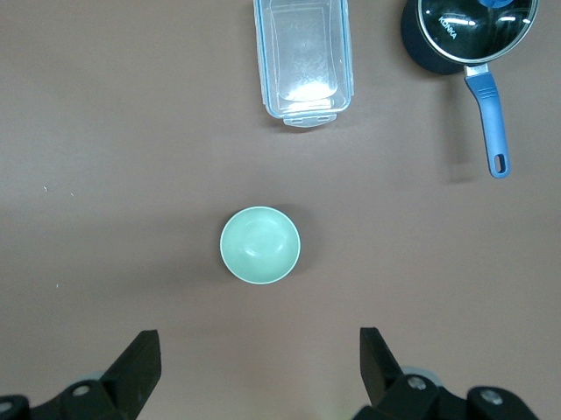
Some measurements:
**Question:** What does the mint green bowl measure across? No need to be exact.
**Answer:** 0.14 metres

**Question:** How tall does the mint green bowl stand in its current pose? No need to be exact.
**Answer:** 0.03 metres

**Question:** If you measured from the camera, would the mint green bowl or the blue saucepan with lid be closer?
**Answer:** the blue saucepan with lid

